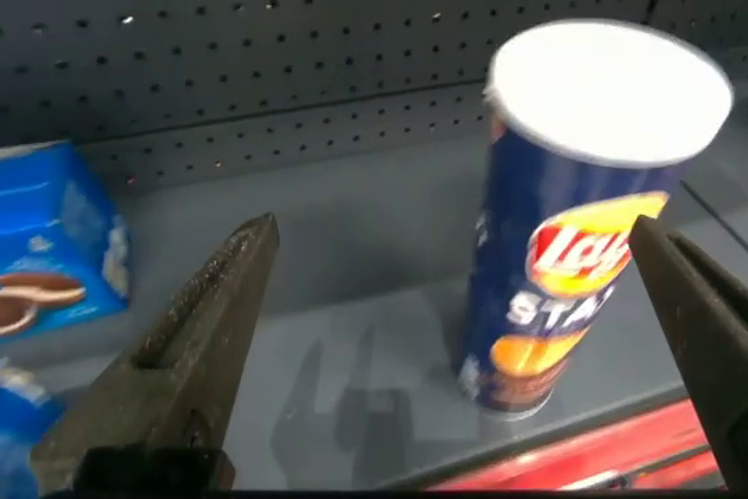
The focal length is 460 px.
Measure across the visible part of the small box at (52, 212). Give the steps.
True size ≈ 11.7 cm
Opposite edges: (52, 143), (52, 327)
Size in pixels = 327 - 143 = 184 px
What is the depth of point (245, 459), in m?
0.25
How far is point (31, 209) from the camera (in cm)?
24.7
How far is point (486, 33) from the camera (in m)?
0.40
